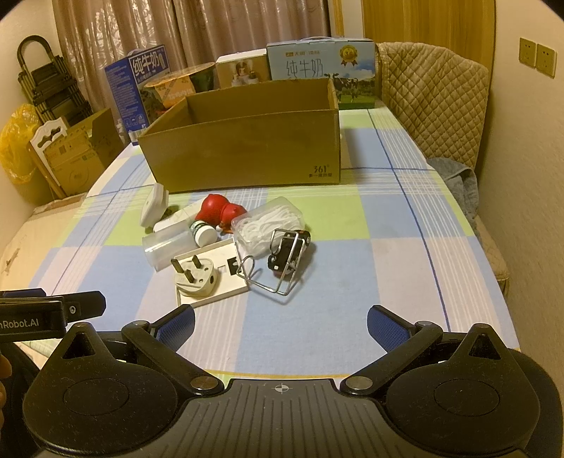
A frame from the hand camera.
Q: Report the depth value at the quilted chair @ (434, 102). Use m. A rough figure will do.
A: Approximately 0.64 m
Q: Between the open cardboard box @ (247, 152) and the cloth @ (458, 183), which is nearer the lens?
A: The open cardboard box
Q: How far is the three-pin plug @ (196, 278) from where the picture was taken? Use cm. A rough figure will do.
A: Approximately 29 cm
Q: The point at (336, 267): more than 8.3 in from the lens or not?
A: Yes
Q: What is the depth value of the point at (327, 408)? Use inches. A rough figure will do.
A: Approximately 2 in
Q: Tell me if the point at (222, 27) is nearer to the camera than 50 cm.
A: No
